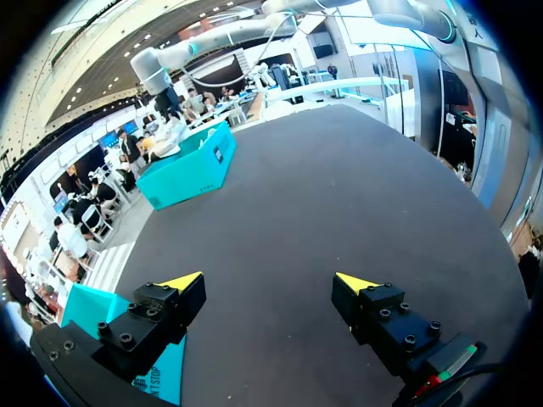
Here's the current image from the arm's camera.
The estimated depth of the spot at 389,248 from the camera is 23.1 centimetres.
Comparing how far the spot at 209,313 and the spot at 320,176 are from the camera, the nearer is the spot at 209,313.
Measured from the camera, the closer of the spot at 211,71 and the spot at 289,249 is the spot at 289,249.
The range from the camera to the spot at 354,89 is 385.7 centimetres.
The Euclidean distance from the spot at 389,248 to the spot at 209,313 measures 30.6 centimetres.
Going straight from the spot at 320,176 to the spot at 289,249 covers 21.3 centimetres.
